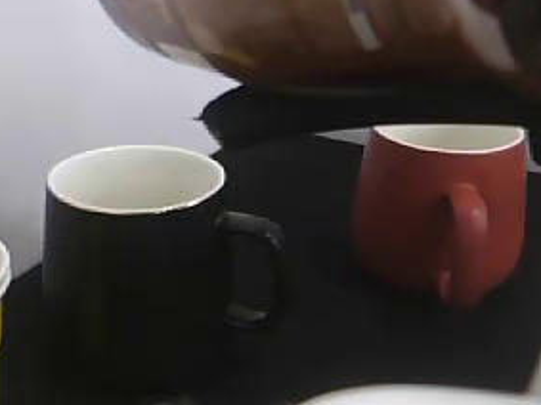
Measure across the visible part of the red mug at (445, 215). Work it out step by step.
True size ≈ 9.1 cm
Endpoints: (354, 215), (524, 215)
Apparent size = 524 - 354 = 170 px
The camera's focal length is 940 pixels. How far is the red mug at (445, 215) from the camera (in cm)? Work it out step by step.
Depth = focal length * true size / apparent size = 940 * 9.1 / 170 = 50.3 cm
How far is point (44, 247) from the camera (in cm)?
43.5
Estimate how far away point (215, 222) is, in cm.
41.8
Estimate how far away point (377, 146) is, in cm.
50.4
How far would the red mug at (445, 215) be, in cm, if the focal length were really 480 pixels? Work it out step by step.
Depth = focal length * true size / apparent size = 480 * 9.1 / 170 = 25.7 cm
